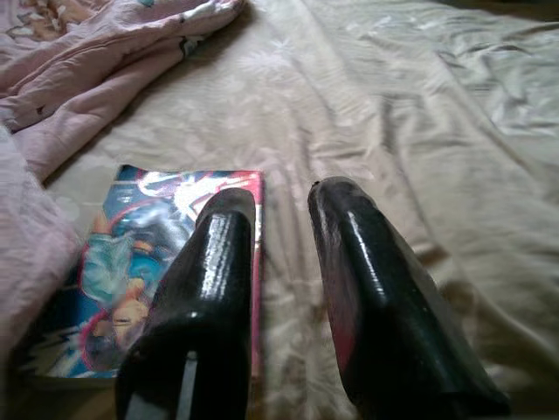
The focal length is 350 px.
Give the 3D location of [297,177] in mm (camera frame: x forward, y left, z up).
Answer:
(377, -23, 30)

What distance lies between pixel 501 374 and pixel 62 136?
0.489 meters

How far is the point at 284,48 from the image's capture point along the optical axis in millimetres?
650

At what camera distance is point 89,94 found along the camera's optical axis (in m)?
0.456

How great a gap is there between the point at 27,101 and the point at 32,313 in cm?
33.6

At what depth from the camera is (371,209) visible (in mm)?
75

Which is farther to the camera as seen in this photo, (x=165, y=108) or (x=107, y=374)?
(x=165, y=108)

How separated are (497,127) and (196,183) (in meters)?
0.386

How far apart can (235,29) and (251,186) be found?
1.666 ft

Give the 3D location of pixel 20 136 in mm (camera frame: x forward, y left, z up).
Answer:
(397, 291, 77)

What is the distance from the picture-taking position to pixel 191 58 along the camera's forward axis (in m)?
0.622

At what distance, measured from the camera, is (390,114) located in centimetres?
47.2

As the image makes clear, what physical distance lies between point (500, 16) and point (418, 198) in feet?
2.243

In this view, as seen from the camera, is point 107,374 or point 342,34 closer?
point 107,374

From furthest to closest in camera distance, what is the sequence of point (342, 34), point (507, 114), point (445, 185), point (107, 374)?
point (342, 34) > point (507, 114) > point (445, 185) > point (107, 374)

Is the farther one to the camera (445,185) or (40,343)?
(445,185)

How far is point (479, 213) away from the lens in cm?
33.2

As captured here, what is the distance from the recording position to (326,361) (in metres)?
0.241

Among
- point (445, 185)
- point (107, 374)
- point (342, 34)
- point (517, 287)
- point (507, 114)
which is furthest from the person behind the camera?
point (342, 34)

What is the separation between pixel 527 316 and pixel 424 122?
0.274 m

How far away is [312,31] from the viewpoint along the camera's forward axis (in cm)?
70.5

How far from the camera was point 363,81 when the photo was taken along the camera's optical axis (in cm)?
54.6

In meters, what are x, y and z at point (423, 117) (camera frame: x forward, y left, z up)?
(0.468, -0.198, 0.117)
